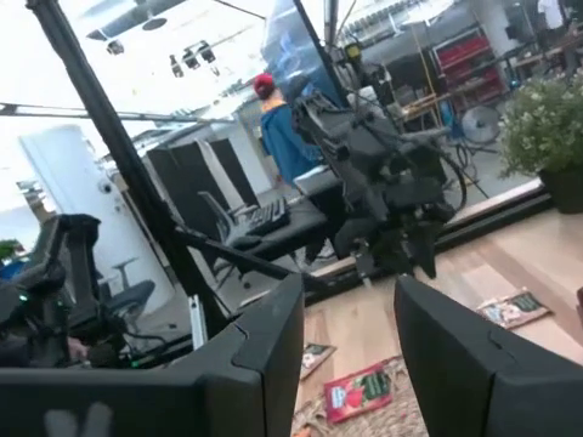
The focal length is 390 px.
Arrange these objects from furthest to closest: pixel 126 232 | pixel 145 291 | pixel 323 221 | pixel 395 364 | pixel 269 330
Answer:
1. pixel 126 232
2. pixel 145 291
3. pixel 323 221
4. pixel 395 364
5. pixel 269 330

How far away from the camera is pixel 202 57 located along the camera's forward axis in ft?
14.03

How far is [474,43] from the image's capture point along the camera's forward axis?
422.3 centimetres

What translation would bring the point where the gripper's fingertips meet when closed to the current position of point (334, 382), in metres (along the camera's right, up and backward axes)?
(0.037, -0.182, -0.371)

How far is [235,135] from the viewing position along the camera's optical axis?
14.761ft

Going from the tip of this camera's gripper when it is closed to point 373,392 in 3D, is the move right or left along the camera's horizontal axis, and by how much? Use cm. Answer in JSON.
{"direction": "right", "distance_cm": 7.4}

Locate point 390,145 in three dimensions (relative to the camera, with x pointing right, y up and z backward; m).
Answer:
(0.128, 0.094, -0.503)

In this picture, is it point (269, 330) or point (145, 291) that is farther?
point (145, 291)

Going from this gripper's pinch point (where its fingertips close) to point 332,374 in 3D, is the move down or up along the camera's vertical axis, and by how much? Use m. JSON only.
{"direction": "down", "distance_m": 0.184}

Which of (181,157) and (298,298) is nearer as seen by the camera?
(298,298)

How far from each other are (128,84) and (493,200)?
13.765 feet

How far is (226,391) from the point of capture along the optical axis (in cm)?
4.3

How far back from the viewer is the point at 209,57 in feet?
14.13

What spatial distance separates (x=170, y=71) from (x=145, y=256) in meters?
1.97

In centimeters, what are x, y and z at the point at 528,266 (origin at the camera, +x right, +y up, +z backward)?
(33.2, -6.7, -53.3)

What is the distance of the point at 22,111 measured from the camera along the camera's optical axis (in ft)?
11.40

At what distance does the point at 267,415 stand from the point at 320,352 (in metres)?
0.54

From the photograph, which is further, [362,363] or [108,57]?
[108,57]

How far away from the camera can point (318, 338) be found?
616 millimetres

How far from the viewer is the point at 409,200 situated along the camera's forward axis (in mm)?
521

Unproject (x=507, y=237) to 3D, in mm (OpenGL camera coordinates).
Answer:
(363, -32, -645)

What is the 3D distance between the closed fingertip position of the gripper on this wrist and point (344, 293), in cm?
64.0

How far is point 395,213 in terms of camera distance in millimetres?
536

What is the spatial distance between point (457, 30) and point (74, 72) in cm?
457.1

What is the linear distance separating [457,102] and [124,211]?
148.31 inches

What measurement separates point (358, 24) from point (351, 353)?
15.207 feet

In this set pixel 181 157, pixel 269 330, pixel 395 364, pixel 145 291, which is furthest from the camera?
pixel 181 157
